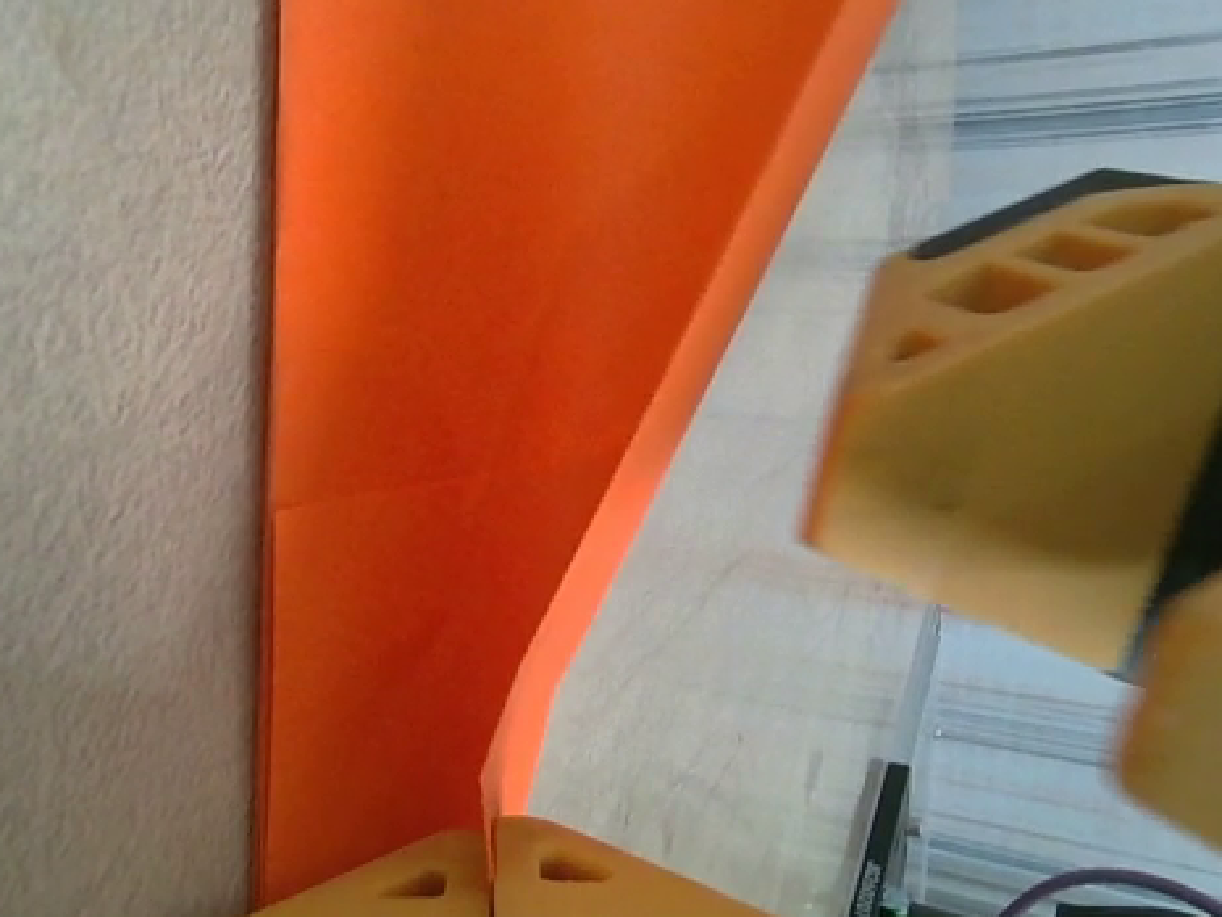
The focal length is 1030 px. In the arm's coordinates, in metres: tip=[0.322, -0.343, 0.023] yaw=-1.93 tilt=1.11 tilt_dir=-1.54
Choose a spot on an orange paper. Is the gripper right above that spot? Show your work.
Orange paper: at (566, 90)
Going straight down, the gripper lands at: (386, 840)
Offset right in the image ≈ 0.018 m
Offset up in the image ≈ 0.073 m
Image right, in the arm's axes = (cos(yaw), sin(yaw)) = (cos(-1.93), sin(-1.93)) = (-0.352, -0.936)
Image up, in the arm's axes = (-sin(yaw), cos(yaw)) = (0.936, -0.352)
Move = offset right × image right + offset up × image up = 0.018 × (-0.352, -0.936) + 0.073 × (0.936, -0.352) = (0.062, -0.043) m
New position = tip + move = (0.322, -0.343) + (0.062, -0.043) = (0.384, -0.386) m
Length of the move = √(0.062² + (-0.043)²) = 0.075 m
Lined up (within 0.02 m)? 0.075 ≥ 0.02, so no
